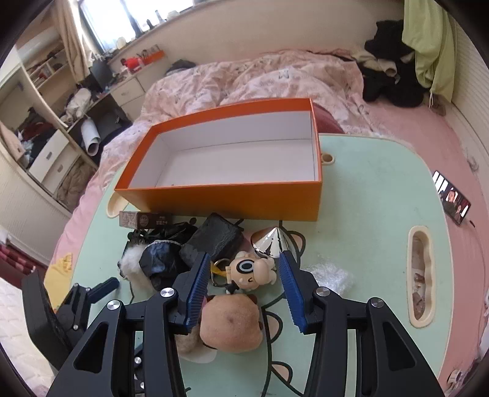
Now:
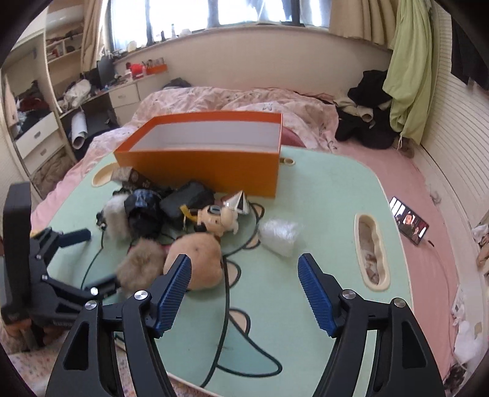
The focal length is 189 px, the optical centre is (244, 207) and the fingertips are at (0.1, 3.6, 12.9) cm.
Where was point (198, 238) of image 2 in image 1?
[231, 305]
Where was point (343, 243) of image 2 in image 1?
[394, 275]
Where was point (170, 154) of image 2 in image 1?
[182, 190]
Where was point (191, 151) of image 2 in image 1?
[208, 186]
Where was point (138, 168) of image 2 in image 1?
[147, 205]
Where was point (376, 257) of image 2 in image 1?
[425, 280]
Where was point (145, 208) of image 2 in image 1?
[164, 271]
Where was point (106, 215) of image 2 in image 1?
[126, 273]
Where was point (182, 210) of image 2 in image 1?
[207, 264]
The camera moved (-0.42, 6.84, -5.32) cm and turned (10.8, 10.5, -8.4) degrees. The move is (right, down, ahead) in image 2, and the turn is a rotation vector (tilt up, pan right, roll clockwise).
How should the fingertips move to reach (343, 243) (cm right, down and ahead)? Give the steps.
In image 1: (394, 275)
Lens distortion: too large to triangulate
Estimated depth ≈ 19.0 cm
Right of the camera ≈ 11.1 cm
Down from the camera ≈ 4.1 cm
From the fingertips = (right, down, depth) - fingertips = (11.1, 4.1, 19.0) - (0.1, 3.6, 12.9) = (11.0, 0.5, 6.1) cm
Would the fingertips close on that exact spot? no
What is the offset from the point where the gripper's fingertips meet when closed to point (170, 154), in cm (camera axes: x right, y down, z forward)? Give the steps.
In image 1: (182, 190)
Lens distortion: too large to triangulate
Estimated depth ≈ 21.1 cm
Right of the camera ≈ -9.0 cm
Down from the camera ≈ -6.5 cm
From the fingertips = (right, down, depth) - fingertips = (-9.0, -6.5, 21.1) - (0.1, 3.6, 12.9) = (-9.1, -10.1, 8.2) cm
Would the fingertips close on that exact spot? no
